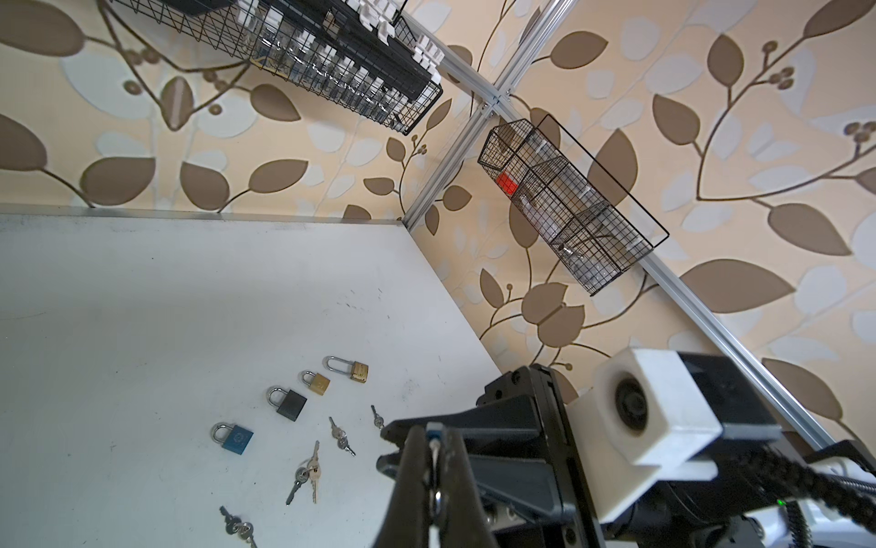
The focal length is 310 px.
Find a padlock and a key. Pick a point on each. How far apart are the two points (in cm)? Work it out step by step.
Padlock: pixel (293, 402), depth ≈ 43.2 cm
Key: pixel (302, 474), depth ≈ 39.4 cm
Gap in the image plane ≈ 7.8 cm
Depth gap = 43.2 − 39.4 = 3.8 cm
Straight-line distance = √(gap in the image plane² + depth gap²) = √(7.8² + 3.8²) = 8.7 cm
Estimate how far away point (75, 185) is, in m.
0.42
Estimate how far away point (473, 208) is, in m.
0.86
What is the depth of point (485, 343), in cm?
87.7
